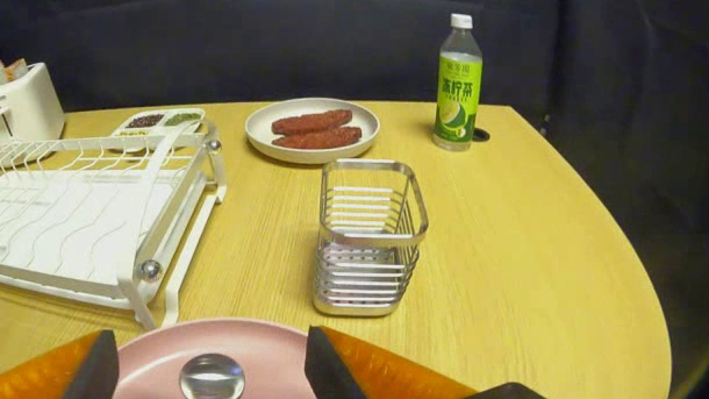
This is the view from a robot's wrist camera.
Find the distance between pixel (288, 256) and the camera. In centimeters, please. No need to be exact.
It's roughly 35 cm from the lens.
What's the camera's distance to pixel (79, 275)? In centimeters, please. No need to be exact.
Around 28 cm.
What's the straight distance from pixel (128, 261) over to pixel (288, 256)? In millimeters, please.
The distance is about 164 mm.
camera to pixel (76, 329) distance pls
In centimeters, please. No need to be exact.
23 cm or so.
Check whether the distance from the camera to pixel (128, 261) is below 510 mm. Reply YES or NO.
YES.
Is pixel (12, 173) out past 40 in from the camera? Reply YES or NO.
NO.
